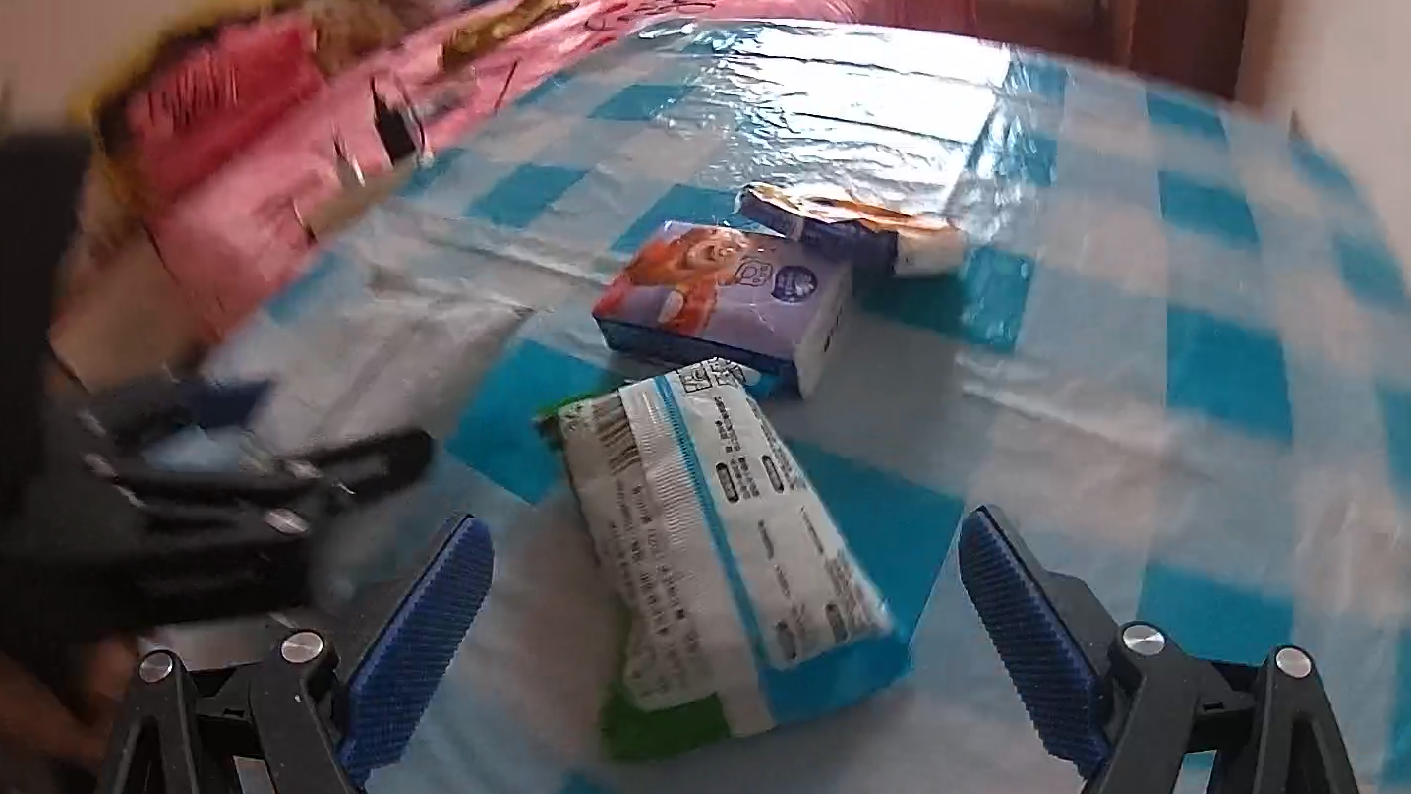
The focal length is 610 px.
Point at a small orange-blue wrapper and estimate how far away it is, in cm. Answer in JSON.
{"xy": [845, 226], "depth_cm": 19.3}
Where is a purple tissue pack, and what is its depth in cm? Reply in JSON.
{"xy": [728, 305], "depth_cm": 18.8}
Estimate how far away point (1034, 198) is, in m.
0.246
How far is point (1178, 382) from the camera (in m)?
0.167
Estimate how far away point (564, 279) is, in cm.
25.3
